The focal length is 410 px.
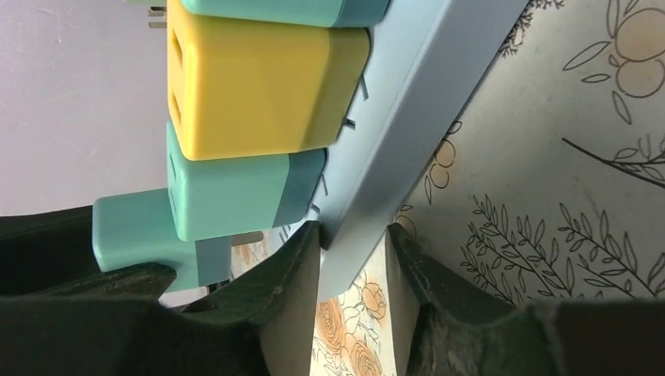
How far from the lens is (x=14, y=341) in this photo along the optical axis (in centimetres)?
3.4

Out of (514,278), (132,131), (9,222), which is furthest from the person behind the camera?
(132,131)

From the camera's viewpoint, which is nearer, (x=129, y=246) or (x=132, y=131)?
(x=129, y=246)

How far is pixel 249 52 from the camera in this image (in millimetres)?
90

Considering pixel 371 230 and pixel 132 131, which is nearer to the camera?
pixel 371 230

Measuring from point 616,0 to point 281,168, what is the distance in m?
0.092

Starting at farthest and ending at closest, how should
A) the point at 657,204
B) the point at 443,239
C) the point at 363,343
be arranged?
the point at 363,343 > the point at 443,239 > the point at 657,204

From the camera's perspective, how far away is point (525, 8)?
0.308ft

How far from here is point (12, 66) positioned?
53.2 centimetres

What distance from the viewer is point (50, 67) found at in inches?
21.58

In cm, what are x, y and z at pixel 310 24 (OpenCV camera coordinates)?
(-0.5, -3.8, 9.4)

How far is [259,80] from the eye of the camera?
9.6 centimetres

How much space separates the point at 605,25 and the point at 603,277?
0.174ft

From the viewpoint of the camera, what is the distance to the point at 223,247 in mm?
158

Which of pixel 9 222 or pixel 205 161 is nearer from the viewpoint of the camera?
pixel 205 161

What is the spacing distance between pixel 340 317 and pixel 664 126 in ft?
0.552

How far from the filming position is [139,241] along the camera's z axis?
5.61 inches

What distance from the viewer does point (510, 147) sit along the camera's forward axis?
0.103 meters

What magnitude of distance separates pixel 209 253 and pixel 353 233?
0.055 m

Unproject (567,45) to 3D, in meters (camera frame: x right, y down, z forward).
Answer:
(0.052, -0.031, 0.086)

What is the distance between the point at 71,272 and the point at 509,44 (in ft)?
0.614

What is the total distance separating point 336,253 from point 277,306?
78 mm

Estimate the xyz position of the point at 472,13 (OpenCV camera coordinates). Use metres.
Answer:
(0.030, -0.038, 0.086)
